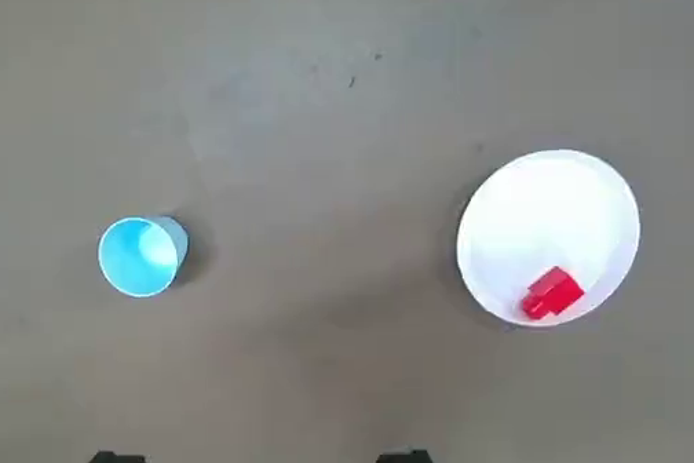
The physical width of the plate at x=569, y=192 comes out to 18.6 cm.
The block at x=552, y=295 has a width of 4.4 cm.
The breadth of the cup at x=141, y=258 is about 8.1 cm.
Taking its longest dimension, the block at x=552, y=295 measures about 6.2 cm.
